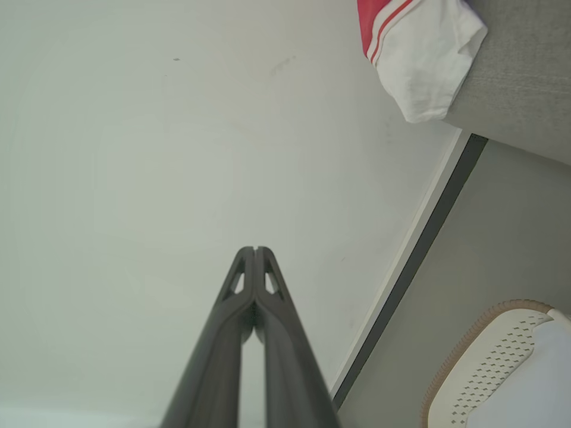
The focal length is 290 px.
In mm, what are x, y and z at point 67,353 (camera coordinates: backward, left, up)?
(-676, 578, -370)

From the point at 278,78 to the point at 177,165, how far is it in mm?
236

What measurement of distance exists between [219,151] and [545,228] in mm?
560

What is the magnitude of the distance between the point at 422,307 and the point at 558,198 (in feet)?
1.17

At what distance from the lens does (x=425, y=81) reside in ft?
0.91

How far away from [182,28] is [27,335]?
791mm

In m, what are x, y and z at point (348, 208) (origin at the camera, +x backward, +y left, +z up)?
(-0.635, -0.132, 0.011)

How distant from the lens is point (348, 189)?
24.22 inches

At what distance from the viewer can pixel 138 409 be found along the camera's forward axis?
810mm

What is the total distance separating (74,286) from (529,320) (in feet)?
2.69

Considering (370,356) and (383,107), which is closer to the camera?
(383,107)

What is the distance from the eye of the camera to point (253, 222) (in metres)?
0.61

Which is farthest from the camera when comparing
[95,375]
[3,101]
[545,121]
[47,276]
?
[95,375]

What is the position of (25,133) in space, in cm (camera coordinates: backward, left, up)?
(-46.1, 45.2, 14.3)

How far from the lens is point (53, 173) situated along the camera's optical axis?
0.50 m

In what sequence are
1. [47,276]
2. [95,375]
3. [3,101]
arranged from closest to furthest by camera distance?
[3,101], [47,276], [95,375]

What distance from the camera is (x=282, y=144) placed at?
1.814 feet

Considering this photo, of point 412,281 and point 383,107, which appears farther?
point 412,281

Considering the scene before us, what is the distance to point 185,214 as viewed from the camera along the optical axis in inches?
22.66

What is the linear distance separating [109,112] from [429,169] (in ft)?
2.03

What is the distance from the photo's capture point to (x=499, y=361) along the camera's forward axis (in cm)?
41.2

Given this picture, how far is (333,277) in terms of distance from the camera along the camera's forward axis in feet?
2.32
